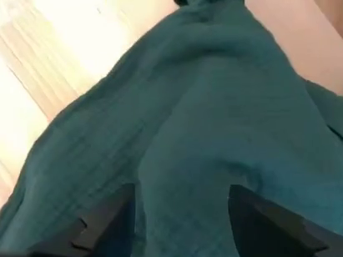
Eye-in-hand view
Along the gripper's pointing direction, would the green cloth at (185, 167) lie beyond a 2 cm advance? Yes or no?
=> Yes.
